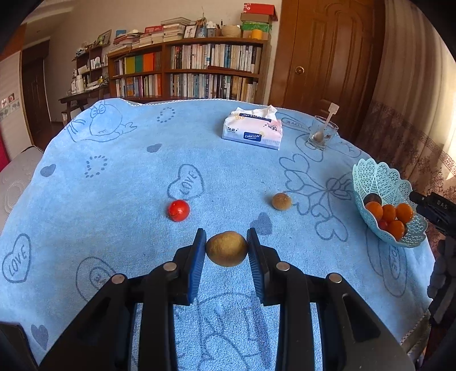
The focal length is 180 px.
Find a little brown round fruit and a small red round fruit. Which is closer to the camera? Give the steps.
Little brown round fruit: pixel (281, 201), depth ~ 23.4 cm
Small red round fruit: pixel (179, 210), depth ~ 20.4 cm
Comparison: 20.4 < 23.4
Closer to the camera: small red round fruit
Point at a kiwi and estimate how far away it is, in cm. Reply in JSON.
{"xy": [226, 249], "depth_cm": 10.7}
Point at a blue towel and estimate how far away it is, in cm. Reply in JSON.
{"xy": [114, 185], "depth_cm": 24.0}
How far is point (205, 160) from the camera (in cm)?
30.7
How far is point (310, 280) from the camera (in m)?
0.07
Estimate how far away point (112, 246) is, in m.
0.17
